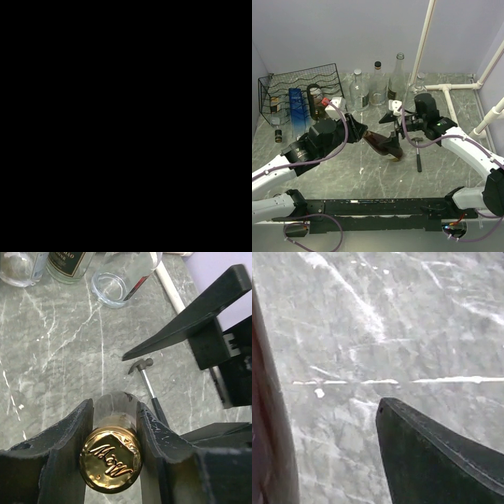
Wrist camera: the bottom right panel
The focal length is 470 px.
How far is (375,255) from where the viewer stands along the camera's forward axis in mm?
423

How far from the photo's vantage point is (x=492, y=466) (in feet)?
0.319

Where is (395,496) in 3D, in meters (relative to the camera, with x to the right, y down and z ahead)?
(0.004, 0.033, 0.138)

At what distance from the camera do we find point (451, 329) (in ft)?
1.367

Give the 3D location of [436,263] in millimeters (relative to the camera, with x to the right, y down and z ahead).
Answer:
(49, -102, 436)

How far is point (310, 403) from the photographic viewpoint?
0.361 m

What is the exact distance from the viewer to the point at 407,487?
0.417 ft

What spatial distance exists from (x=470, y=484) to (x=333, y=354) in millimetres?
295

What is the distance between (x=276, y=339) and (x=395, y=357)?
98 mm

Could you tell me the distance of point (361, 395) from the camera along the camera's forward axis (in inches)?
14.75

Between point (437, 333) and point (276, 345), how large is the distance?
13.5 centimetres

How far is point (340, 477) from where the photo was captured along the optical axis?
1.146 feet

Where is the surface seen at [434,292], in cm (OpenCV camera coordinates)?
(4.6, -7.4, 42.5)

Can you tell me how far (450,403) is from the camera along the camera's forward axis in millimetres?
394

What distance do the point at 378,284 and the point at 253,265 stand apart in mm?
109

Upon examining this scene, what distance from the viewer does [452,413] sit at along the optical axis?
15.38 inches

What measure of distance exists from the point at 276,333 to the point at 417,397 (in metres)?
0.122
